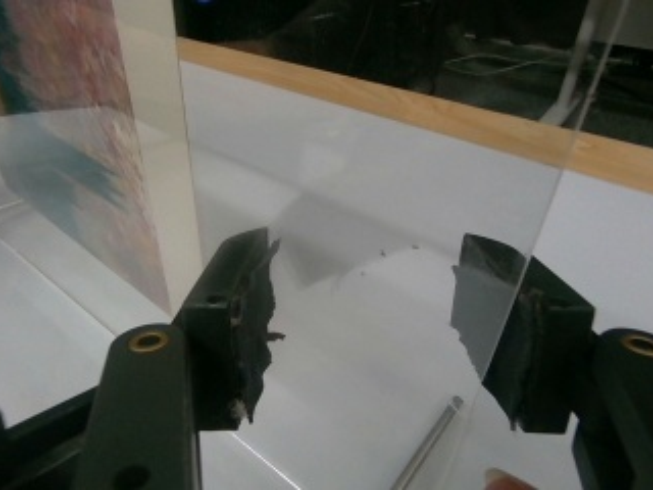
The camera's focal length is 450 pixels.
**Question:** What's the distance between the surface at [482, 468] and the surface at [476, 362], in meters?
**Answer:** 0.116 m

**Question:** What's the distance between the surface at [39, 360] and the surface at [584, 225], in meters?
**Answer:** 0.313 m

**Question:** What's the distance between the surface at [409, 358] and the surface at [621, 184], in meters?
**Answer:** 0.275 m

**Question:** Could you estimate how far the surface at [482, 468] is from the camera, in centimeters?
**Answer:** 17.5 cm

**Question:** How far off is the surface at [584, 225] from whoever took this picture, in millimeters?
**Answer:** 268 mm

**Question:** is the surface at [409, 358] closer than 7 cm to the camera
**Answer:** nope

